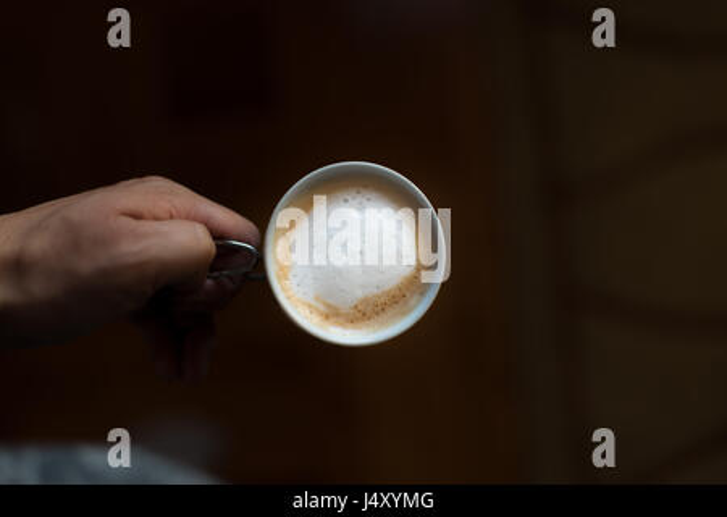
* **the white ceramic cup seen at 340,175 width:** 8.5 cm
